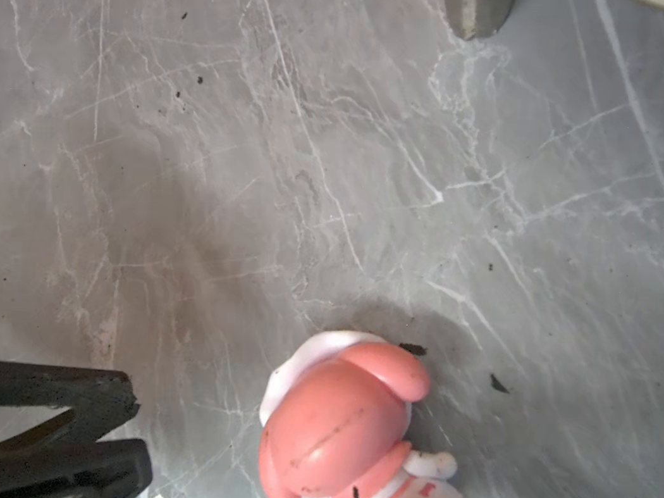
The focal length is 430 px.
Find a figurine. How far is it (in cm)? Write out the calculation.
Location: (344, 388)
Edge pixels: (265, 393), (448, 478)
Size in pixels = √((448 − 265)² + (478 − 393)²) = 202 px
Actual size ≈ 6.0 cm
Depth = focal length × actual size / size in pixels = 430 × 6.0 / 202 = 12.8 cm
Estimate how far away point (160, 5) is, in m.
0.21
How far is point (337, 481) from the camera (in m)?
0.11
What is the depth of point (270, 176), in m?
0.17
